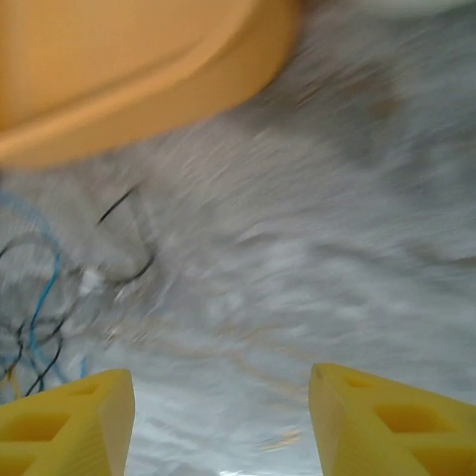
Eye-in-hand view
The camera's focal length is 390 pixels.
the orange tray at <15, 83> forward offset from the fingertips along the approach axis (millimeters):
239
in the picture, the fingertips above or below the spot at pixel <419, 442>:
above
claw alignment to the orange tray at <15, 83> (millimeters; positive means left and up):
[+150, +54]
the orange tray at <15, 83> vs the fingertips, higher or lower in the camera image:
higher
